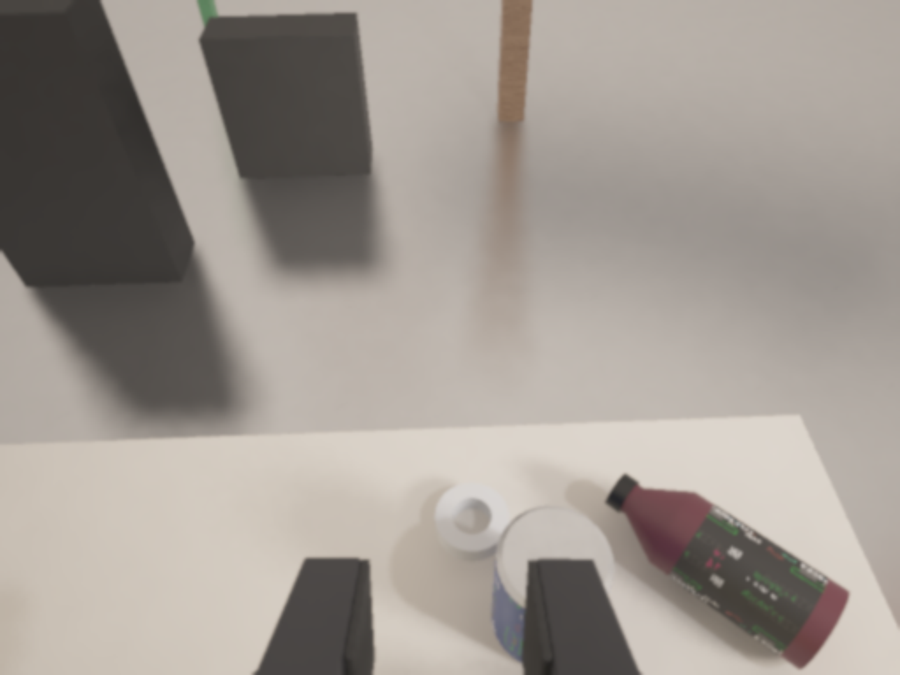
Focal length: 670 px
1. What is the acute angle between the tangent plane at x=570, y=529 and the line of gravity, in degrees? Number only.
90
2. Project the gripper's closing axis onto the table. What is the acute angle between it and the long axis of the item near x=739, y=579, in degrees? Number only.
41
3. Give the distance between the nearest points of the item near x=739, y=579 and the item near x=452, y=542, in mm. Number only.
77
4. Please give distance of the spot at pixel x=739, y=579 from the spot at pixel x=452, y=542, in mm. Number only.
206
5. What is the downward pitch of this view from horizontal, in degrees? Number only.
48
